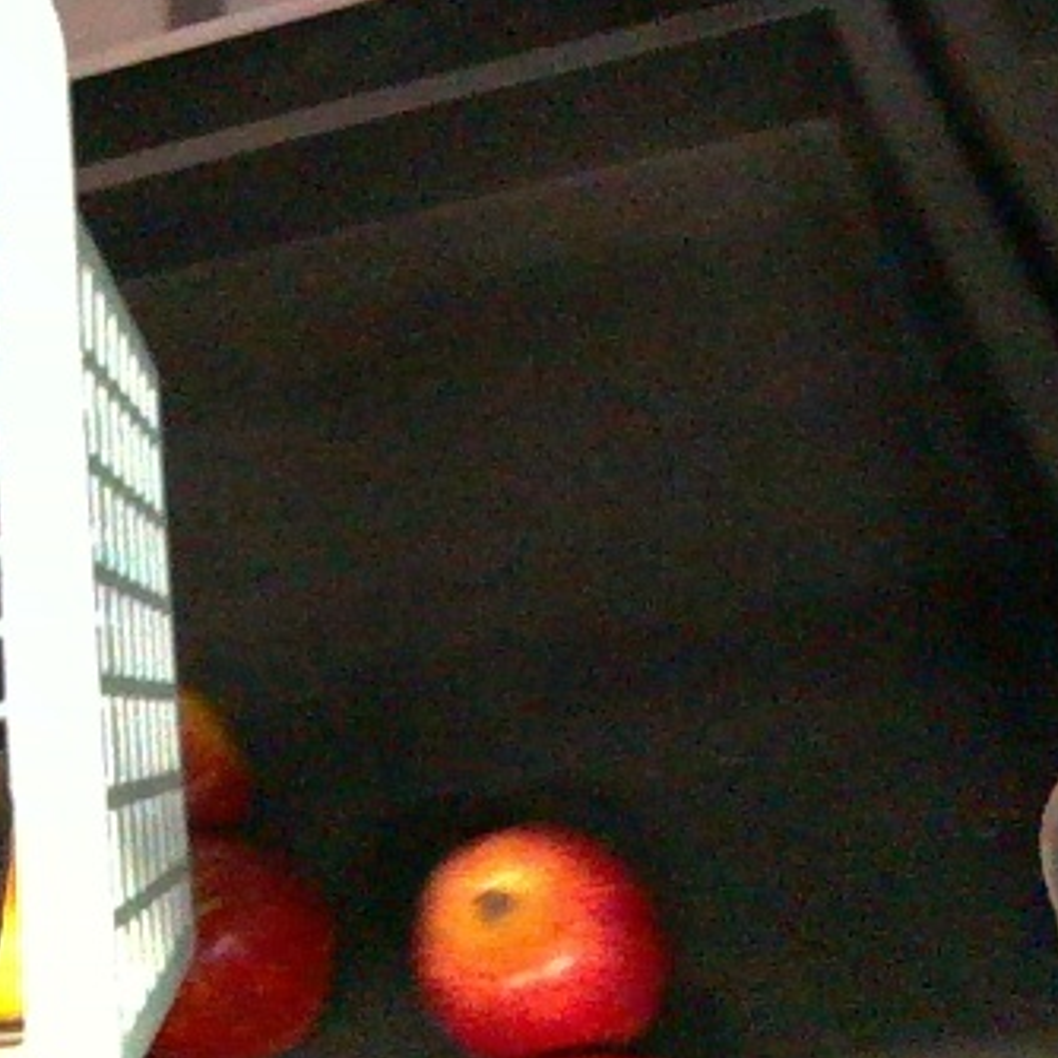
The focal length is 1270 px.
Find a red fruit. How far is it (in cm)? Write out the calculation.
Position in the image: (536, 932)
Edge pixels: (415, 960), (656, 921)
Size in the image = sqrt((656 - 415)^2 + (960 - 921)^2) = 244 px
Physical size: about 8.0 cm
Distance = focal length * physical size / size in the image = 1270 * 8.0 / 244 = 41.6 cm
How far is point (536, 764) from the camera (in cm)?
50.7
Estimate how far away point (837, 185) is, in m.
0.680
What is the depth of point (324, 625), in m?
0.525
